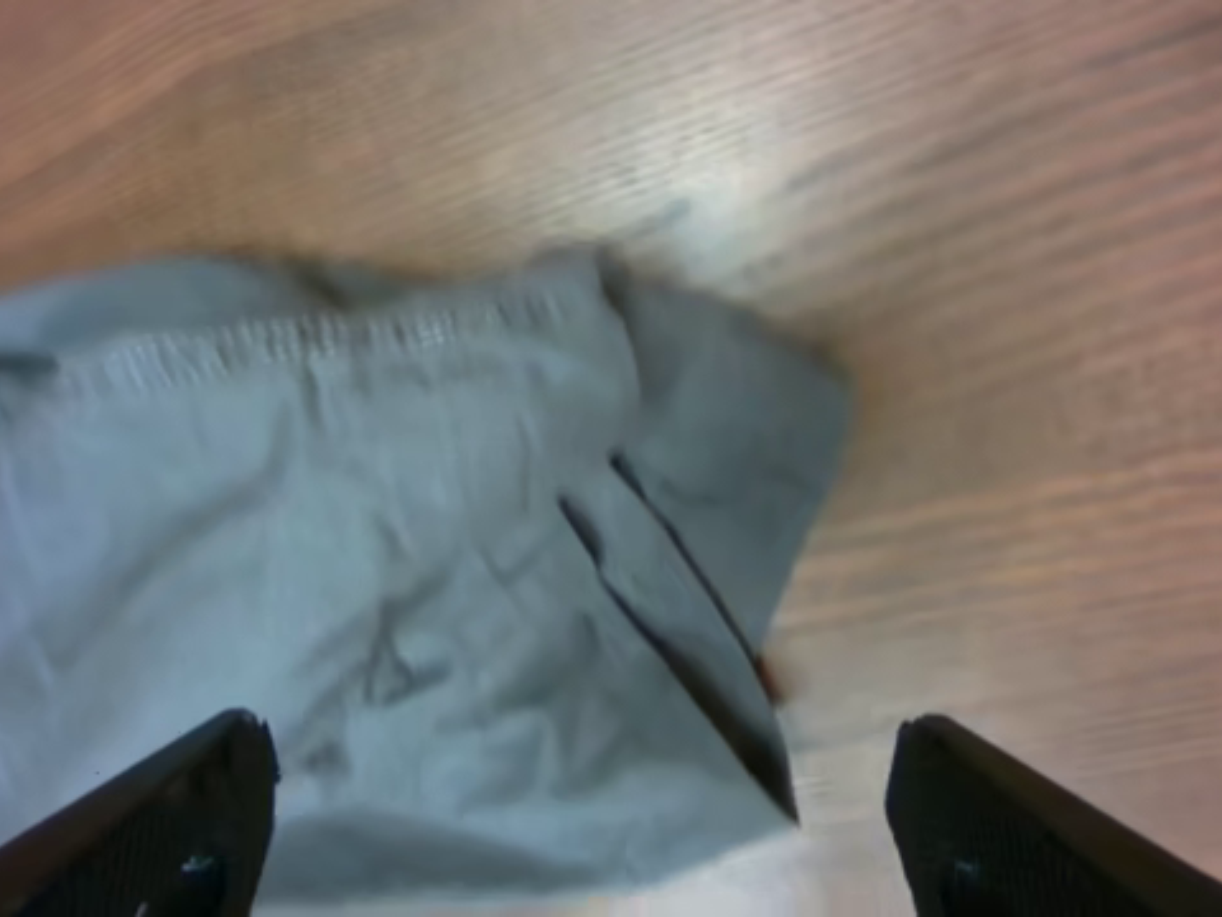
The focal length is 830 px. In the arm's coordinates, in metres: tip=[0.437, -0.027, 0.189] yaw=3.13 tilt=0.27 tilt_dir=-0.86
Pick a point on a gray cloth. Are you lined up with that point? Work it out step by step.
Gray cloth: pixel (403, 513)
Where the gripper would land: (685, 432)
Offset right in the image ≈ -0.090 m
Offset up in the image ≈ -0.026 m
Image right, in the arm's axes = (cos(yaw), sin(yaw)) = (cos(3.13), sin(3.13)) = (-1.000, 0.012)
Image up, in the arm's axes = (-sin(yaw), cos(yaw)) = (-0.012, -1.000)
Move = offset right × image right + offset up × image up = -0.090 × (-1.000, 0.012) + (-0.026) × (-0.012, -1.000) = (0.090, 0.025) m
New position = tip + move = (0.437, -0.027) + (0.090, 0.025) = (0.527, -0.002) m
Length of the move = √(0.090² + 0.025²) = 0.093 m
Lined up (within 0.02 m)? 0.093 ≥ 0.02, so no
